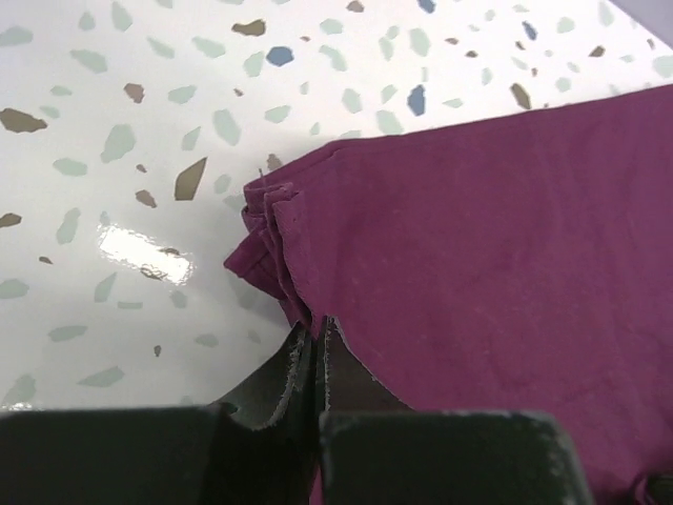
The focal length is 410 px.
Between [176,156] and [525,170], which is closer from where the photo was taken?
[176,156]

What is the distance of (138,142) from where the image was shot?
205 millimetres

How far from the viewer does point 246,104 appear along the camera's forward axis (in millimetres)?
225

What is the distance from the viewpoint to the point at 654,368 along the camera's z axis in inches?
11.23

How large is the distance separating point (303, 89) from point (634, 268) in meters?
0.263

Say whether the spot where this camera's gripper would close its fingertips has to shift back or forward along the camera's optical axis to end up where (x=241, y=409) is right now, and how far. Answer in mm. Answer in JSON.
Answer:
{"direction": "back", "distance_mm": 76}

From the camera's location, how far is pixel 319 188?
8.70 inches

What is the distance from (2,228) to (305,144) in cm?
15.0

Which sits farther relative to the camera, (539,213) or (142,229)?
(539,213)

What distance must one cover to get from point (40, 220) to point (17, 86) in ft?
0.214

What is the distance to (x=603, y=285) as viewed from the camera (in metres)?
0.282

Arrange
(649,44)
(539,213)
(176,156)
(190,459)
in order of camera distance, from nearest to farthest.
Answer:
1. (190,459)
2. (176,156)
3. (539,213)
4. (649,44)

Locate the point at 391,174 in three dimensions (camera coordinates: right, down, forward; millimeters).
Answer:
(29, -48, 243)

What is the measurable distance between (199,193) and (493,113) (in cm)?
20.0

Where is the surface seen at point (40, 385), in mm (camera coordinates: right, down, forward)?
(-133, 57, 178)

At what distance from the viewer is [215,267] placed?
0.207 metres

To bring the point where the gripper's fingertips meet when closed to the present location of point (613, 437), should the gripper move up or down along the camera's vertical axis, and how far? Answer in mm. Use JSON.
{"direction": "down", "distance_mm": 95}

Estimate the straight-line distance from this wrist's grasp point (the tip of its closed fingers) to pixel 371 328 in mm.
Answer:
82

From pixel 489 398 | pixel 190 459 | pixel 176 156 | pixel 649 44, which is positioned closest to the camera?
pixel 190 459

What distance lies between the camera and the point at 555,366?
259mm

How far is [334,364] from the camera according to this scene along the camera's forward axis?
9.9 centimetres

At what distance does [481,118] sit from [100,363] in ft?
0.863

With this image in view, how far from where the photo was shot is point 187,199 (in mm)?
208

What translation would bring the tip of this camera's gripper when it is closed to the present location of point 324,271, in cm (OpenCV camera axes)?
(-0.2, -1.6, 6.7)

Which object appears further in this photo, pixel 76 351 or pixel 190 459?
pixel 76 351

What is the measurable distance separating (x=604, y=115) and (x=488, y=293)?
17.7 centimetres

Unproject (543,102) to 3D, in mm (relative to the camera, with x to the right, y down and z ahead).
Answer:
(144, -111, 293)
